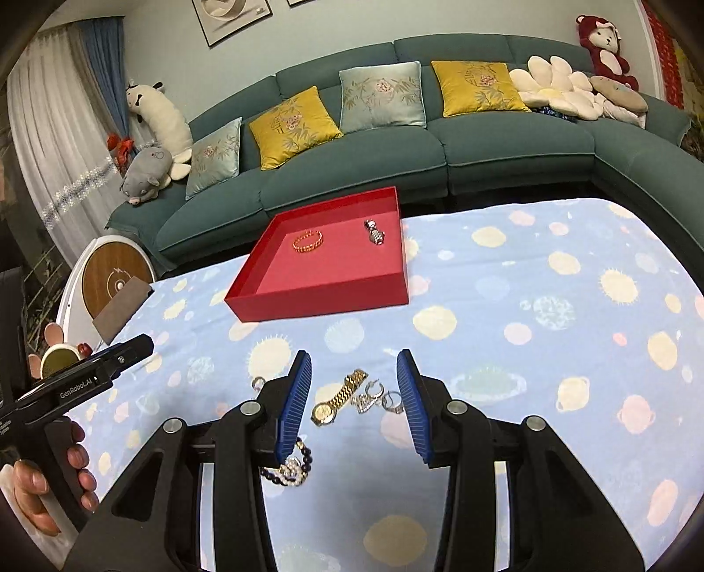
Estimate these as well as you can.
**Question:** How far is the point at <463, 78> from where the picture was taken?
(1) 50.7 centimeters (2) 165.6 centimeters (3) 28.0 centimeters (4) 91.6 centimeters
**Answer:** 4

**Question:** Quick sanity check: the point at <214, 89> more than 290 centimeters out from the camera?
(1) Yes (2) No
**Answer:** 2

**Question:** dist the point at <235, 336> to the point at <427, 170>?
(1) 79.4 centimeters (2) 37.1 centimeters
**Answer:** 1

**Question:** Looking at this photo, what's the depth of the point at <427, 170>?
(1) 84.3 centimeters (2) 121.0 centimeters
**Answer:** 1

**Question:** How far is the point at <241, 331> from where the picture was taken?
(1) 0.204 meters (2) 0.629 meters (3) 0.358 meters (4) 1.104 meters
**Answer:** 3

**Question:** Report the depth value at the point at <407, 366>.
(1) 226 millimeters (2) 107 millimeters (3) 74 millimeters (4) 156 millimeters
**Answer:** 2

